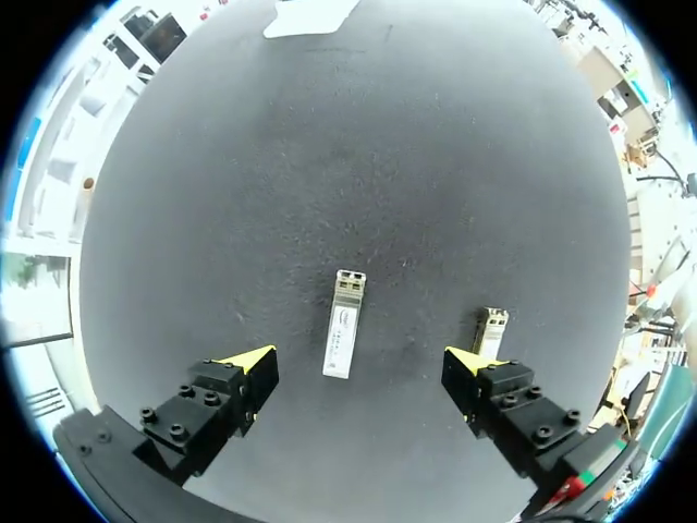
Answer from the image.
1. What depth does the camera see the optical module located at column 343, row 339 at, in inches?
4.3
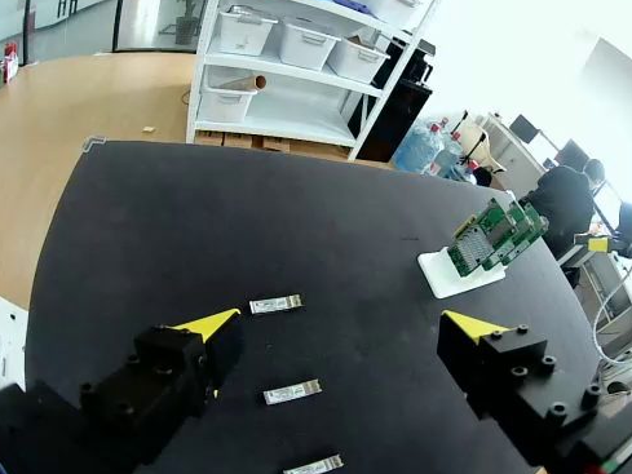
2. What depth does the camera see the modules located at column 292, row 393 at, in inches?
9.0
